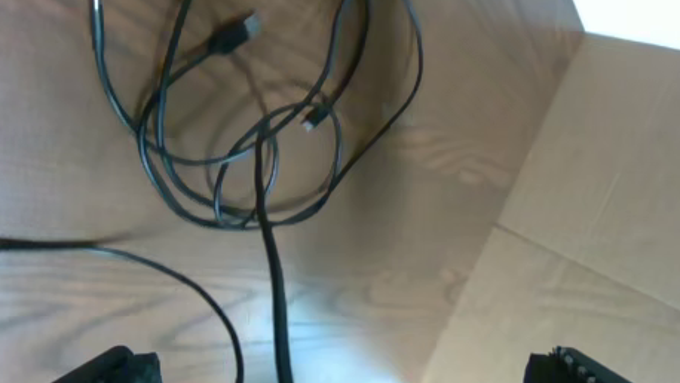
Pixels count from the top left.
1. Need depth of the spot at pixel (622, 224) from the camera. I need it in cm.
85.0 centimeters
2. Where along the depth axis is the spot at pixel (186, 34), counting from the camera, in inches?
12.9 inches
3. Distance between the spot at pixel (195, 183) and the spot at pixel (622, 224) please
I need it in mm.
779 millimeters
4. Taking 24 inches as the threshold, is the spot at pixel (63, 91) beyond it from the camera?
no
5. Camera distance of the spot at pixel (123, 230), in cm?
35.1 centimeters
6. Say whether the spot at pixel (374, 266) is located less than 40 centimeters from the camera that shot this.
no
